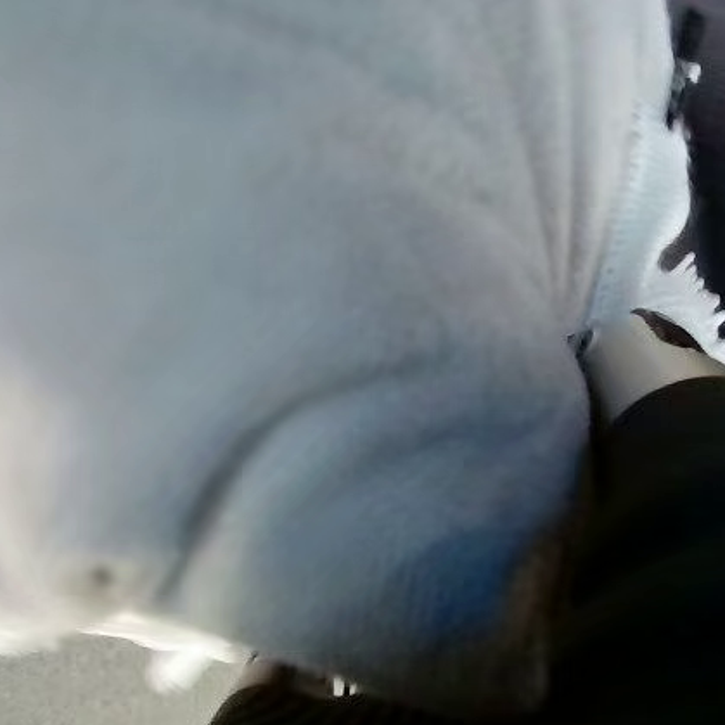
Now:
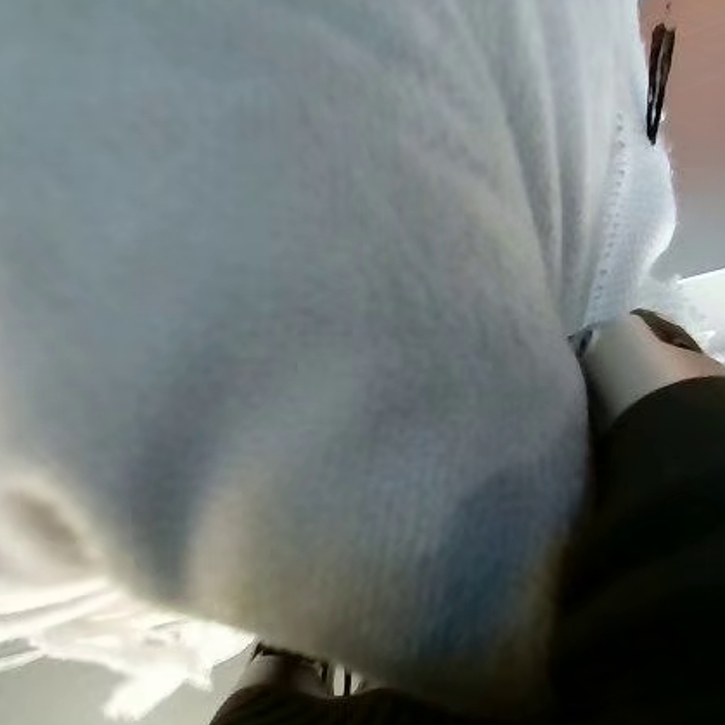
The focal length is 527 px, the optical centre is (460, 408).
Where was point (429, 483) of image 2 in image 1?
moved
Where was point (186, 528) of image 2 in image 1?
moved
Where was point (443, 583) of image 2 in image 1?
moved
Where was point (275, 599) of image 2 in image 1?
moved
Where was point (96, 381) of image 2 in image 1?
out of view
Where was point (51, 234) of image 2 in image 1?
out of view
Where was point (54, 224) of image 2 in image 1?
out of view
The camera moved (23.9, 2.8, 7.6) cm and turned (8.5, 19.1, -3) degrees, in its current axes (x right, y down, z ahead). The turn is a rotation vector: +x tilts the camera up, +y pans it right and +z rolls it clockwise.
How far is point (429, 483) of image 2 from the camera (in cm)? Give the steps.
Same point in image 1: it moved, so can't triangulate
Depth ~ 5.8 cm
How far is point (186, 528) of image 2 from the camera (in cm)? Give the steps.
Same point in image 1: it moved, so can't triangulate
Depth ~ 6.0 cm
